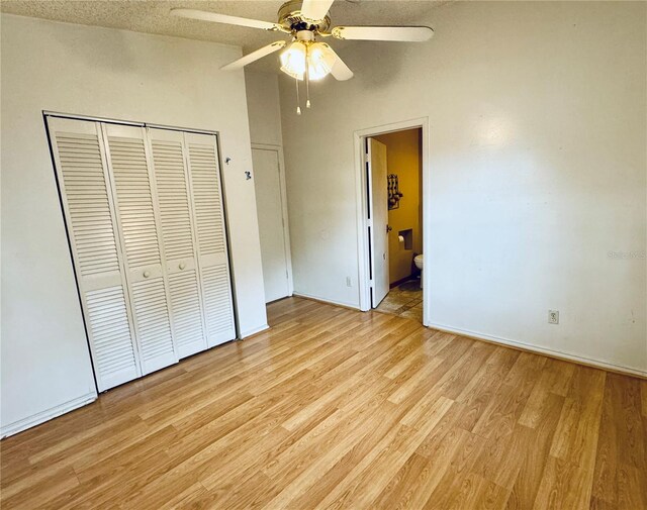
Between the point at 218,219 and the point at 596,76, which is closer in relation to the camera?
the point at 596,76

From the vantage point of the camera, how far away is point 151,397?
2.33 metres

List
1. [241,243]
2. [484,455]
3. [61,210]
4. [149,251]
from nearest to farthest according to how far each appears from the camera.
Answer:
[484,455]
[61,210]
[149,251]
[241,243]

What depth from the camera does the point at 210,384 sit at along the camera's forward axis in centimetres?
246

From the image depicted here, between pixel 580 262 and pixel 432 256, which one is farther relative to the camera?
pixel 432 256

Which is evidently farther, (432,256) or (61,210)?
(432,256)

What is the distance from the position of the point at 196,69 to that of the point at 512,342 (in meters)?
3.54

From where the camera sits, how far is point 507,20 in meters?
2.39

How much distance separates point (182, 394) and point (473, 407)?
202 centimetres

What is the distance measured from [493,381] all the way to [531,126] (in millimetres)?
1916

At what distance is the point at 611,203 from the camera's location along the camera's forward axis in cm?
219

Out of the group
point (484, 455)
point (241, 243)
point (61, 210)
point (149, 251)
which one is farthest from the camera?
point (241, 243)

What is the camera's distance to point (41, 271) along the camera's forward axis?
2043 millimetres

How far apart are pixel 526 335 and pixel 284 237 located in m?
2.99

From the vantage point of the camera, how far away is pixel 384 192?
13.4 feet

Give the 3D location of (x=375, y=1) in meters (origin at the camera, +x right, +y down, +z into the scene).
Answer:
(0.39, -1.89, 2.37)

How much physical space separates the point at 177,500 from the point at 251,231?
2.15 meters

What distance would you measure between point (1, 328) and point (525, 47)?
4.00m

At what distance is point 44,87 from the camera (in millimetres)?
2012

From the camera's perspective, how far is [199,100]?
8.84ft

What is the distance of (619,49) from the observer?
2047 mm

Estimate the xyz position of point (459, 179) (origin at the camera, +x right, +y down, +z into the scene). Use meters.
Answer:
(1.21, -0.67, 2.82)

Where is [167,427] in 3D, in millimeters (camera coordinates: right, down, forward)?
(-981, 1086, 2000)
